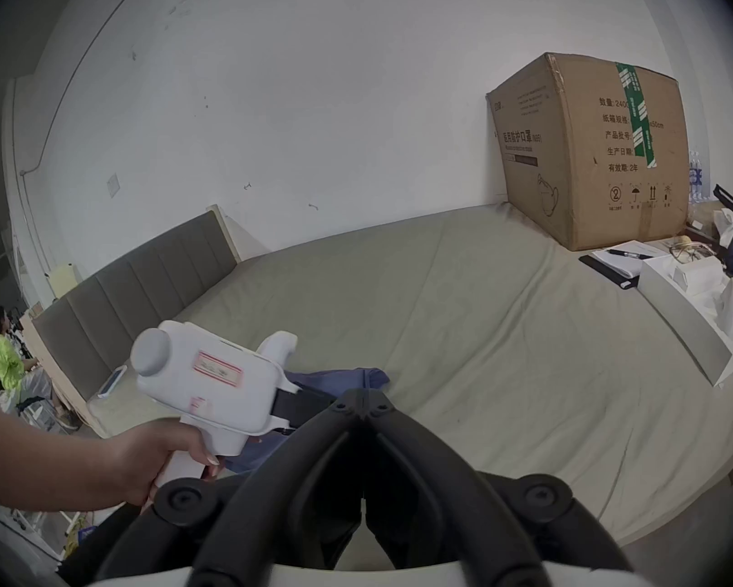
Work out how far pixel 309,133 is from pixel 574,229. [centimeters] 111.5
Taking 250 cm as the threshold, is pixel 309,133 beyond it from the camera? Nope.
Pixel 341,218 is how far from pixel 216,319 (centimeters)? 75.2
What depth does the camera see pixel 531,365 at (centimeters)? 31.4
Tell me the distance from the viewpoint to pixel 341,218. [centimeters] 122.9
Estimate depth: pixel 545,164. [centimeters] 55.5
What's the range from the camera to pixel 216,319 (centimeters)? 76.6
